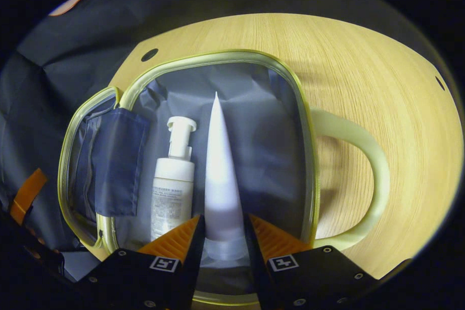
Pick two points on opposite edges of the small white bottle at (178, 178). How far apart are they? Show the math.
Real size ≈ 4.3 cm
Edge pixels: (154, 177), (193, 180)
Apparent size = sqrt((193 - 154)^2 + (180 - 177)^2) = 39 px
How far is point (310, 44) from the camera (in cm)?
18.9
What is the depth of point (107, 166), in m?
0.170
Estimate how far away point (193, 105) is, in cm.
22.1
